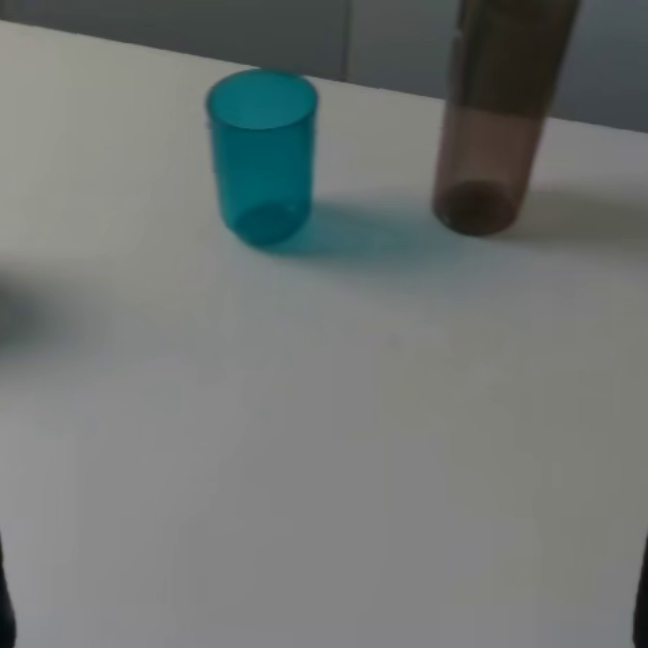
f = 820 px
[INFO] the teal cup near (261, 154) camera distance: 0.407m
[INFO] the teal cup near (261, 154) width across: 0.052m
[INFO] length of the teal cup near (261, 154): 0.092m
